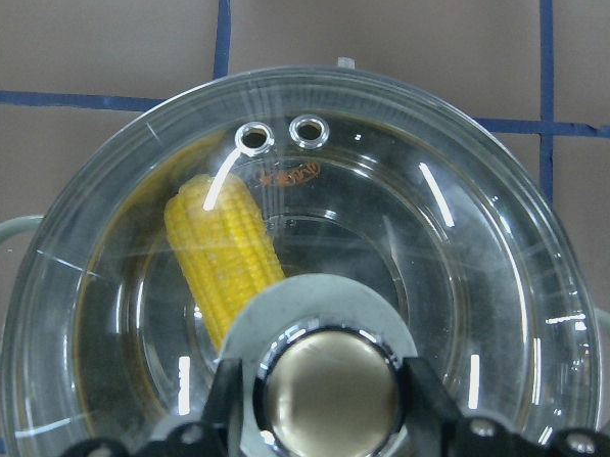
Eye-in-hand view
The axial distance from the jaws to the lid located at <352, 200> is 10.4 cm.
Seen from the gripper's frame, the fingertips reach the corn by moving 4.2 cm left, 3.2 cm up and 7.6 cm forward.
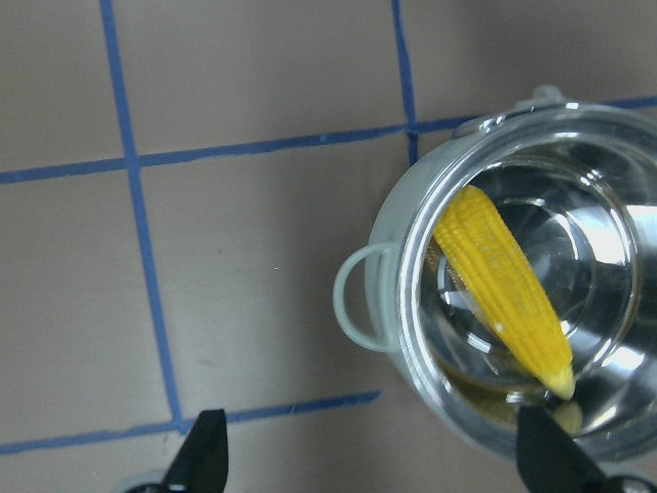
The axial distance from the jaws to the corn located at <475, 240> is 17.8 cm.
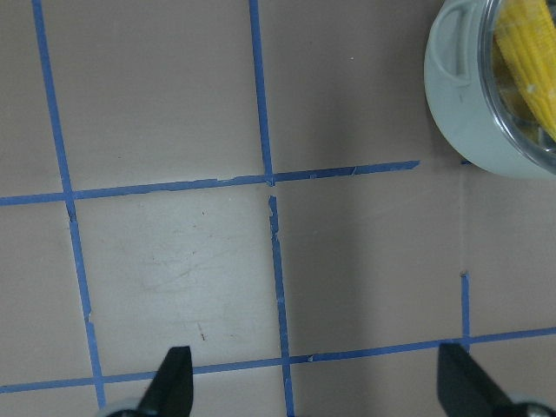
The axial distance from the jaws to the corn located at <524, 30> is 25.1 cm.
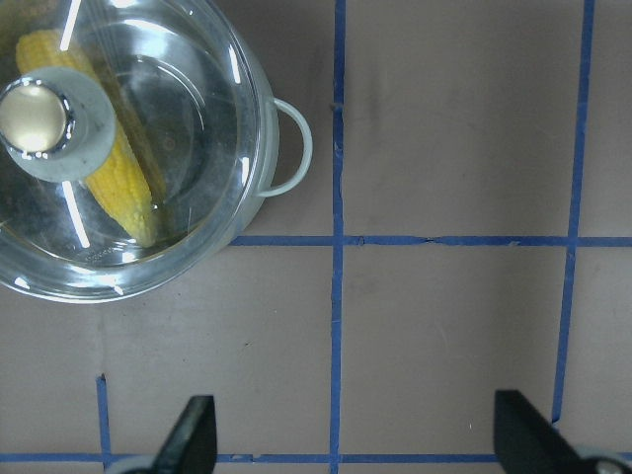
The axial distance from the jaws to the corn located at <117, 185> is 21.3 cm.
